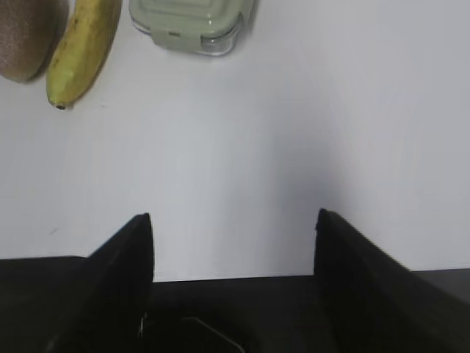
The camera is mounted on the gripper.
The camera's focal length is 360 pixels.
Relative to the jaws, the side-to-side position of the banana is 13.3 centimetres to the left.
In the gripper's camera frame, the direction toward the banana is up.
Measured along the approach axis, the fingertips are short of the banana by 25.5 centimetres.
